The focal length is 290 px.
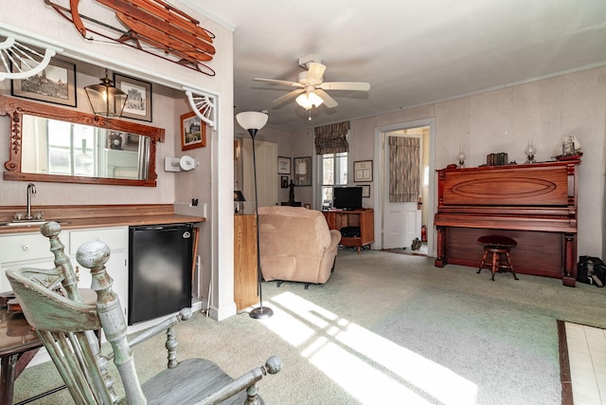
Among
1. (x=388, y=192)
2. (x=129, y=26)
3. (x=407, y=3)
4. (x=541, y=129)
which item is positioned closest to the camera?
(x=129, y=26)

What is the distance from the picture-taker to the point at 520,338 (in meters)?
2.26

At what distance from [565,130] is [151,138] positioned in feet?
17.2

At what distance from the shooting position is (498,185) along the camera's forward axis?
4016 mm

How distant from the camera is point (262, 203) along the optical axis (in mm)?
6102

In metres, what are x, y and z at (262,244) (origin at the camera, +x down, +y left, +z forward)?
(0.51, 0.50, 3.53)

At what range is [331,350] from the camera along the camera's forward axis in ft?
6.93

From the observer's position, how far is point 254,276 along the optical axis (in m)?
2.98

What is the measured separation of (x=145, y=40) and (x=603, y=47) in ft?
15.5

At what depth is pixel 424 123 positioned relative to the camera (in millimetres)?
5191

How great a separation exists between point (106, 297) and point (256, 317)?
227 cm

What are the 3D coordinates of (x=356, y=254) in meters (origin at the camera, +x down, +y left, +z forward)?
(0.98, -1.01, 5.39)

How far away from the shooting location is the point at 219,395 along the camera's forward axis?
31.2 inches

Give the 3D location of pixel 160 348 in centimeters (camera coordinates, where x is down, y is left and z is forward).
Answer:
(107, 104, 210)

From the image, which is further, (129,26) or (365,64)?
(365,64)

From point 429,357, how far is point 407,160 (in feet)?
15.5

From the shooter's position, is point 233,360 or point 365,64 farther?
point 365,64

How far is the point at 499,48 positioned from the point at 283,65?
249 cm

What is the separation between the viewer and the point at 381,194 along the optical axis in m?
5.85

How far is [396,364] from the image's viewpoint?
1.93m

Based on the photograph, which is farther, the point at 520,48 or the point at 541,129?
the point at 541,129

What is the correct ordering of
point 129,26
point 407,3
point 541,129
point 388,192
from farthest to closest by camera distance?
point 388,192 → point 541,129 → point 407,3 → point 129,26

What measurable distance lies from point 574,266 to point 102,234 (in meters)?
5.01
